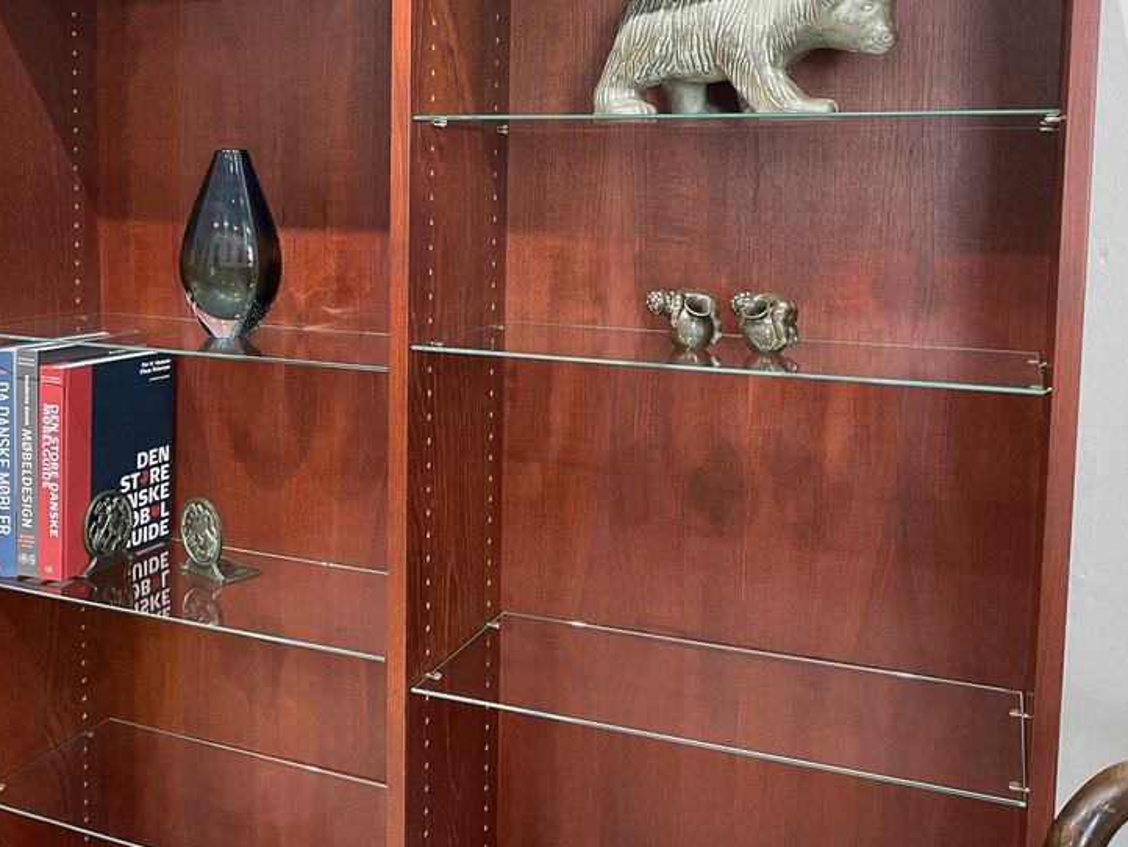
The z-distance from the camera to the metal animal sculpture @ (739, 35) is 172 centimeters.
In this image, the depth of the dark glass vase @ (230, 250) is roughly 191 centimeters.
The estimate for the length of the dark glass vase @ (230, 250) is 22 centimeters.
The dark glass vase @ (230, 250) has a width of 11 centimeters.
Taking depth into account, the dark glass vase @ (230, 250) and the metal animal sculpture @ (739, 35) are 62 centimeters apart.
